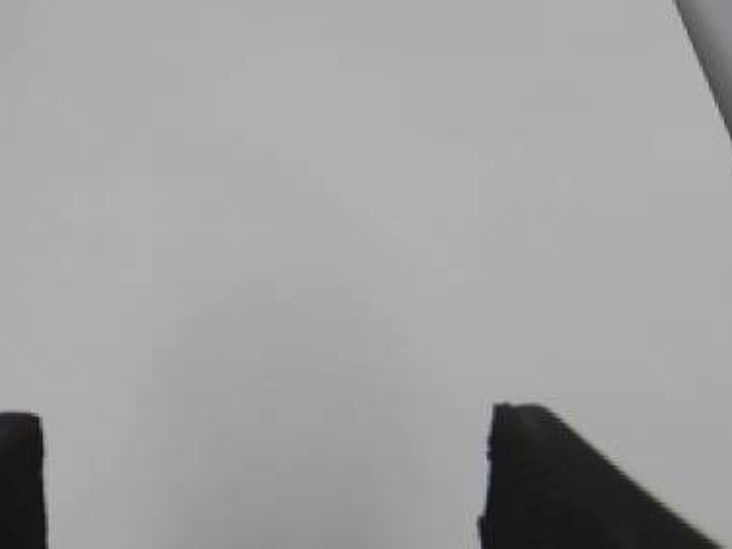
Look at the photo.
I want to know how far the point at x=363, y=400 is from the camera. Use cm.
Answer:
40.6 cm
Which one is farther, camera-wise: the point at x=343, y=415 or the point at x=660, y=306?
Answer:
The point at x=660, y=306
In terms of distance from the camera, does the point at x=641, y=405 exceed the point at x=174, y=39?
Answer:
No
